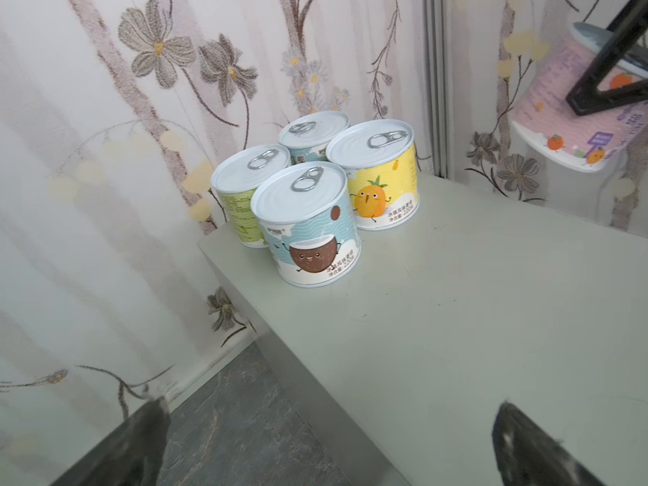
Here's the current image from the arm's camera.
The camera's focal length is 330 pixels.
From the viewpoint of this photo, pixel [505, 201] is 27.1 centimeters away.
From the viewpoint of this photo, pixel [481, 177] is 90.1 centimeters away.
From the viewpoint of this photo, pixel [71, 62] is 40.8 centimeters away.
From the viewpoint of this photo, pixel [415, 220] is 28.4 centimeters away.
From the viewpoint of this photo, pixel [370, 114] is 75.8 centimeters away.
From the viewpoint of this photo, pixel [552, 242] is 22.9 centimeters away.
